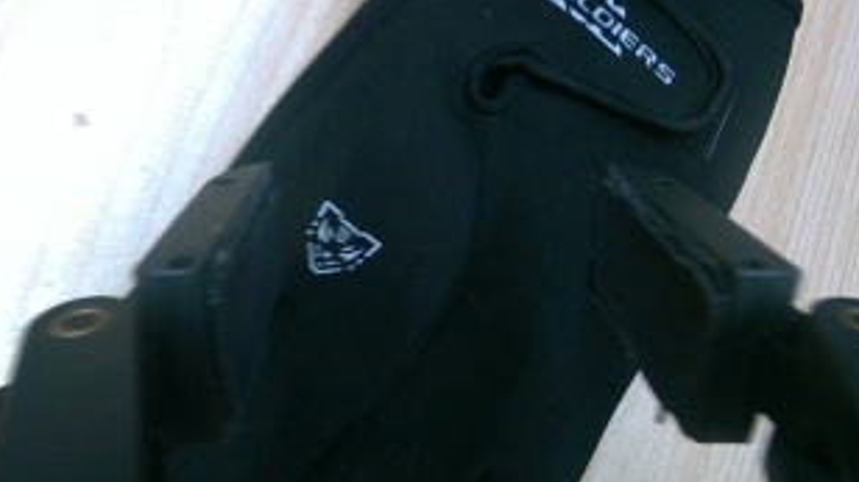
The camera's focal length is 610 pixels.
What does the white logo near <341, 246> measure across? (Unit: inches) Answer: around 0.4 inches
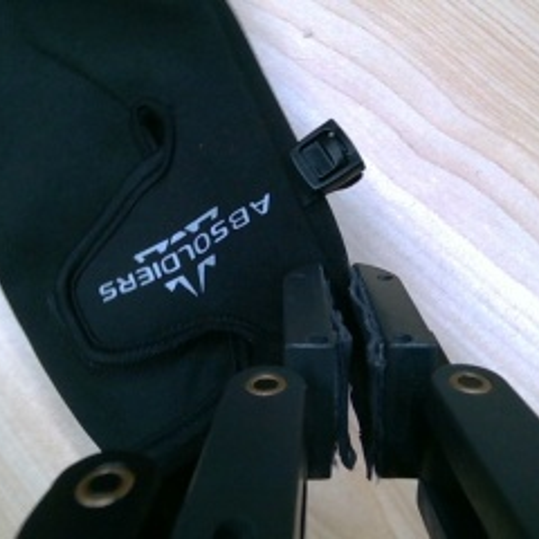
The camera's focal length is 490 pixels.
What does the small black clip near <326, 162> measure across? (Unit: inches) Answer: around 0.6 inches
